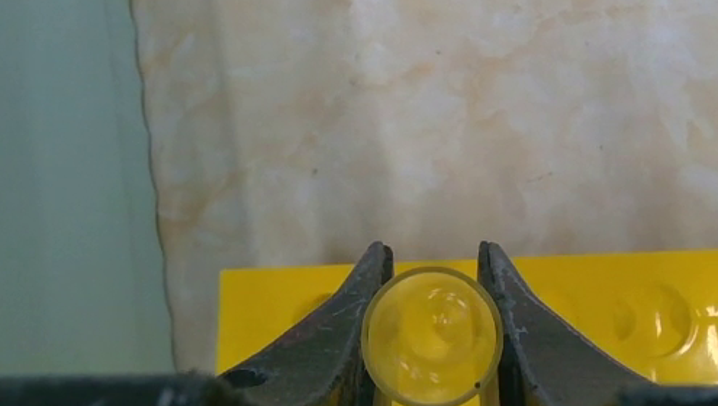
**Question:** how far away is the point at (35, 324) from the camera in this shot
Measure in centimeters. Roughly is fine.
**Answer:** About 20 cm from the camera.

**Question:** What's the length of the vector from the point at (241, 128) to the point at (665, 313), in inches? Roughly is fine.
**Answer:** Around 8 in, point to point.

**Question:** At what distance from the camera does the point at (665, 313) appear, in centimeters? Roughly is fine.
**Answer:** 17 cm or so.

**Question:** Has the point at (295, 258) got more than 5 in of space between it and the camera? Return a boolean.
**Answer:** True

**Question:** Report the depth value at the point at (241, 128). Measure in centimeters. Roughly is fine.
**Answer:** Roughly 32 cm.

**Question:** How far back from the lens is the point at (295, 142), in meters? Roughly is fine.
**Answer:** 0.31 m.

